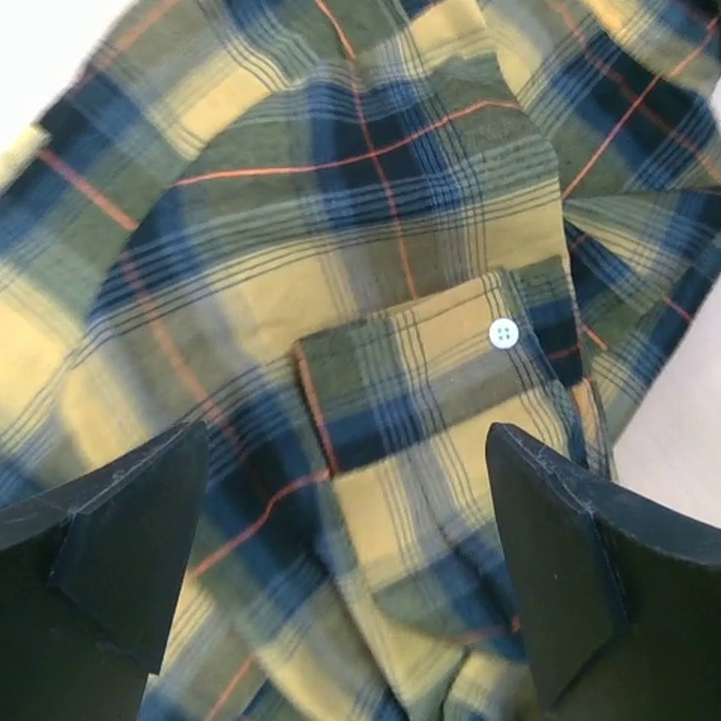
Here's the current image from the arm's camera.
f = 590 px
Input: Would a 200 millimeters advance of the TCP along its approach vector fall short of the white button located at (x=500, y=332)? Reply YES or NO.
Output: NO
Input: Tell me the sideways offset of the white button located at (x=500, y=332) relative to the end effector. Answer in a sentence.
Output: The left/right displacement of the white button located at (x=500, y=332) relative to the tool tip is 60 millimeters to the right.
